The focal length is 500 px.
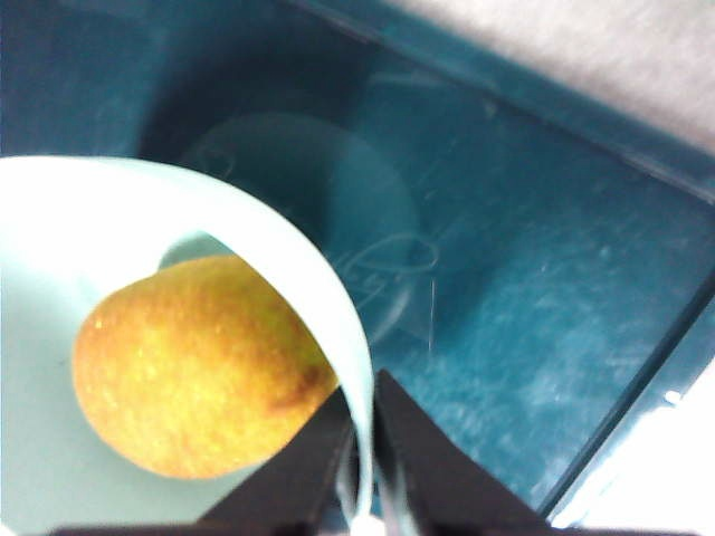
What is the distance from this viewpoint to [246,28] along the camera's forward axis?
0.481 ft

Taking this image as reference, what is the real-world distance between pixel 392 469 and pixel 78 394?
92 mm

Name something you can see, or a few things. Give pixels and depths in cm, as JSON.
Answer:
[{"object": "golden fruit", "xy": [189, 367], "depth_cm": 12.1}]

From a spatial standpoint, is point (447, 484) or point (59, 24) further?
point (59, 24)

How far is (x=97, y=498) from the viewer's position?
145 millimetres

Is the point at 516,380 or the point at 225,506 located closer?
the point at 225,506

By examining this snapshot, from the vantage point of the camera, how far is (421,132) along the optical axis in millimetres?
150

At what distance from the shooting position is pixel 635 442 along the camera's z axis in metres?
0.174

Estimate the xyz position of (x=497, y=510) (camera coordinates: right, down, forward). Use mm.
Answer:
(18, 33, 69)

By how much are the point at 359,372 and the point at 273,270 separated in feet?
0.091

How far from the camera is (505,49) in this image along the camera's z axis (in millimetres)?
140

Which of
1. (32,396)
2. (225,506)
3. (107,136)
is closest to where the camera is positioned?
(225,506)

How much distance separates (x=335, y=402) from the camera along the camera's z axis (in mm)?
103

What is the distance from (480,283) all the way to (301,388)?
69mm

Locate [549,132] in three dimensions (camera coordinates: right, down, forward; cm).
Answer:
(5.2, -3.8, 14.5)

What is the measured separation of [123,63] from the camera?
0.154 m

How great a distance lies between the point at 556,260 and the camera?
6.15 inches

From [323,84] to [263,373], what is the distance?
0.085 metres
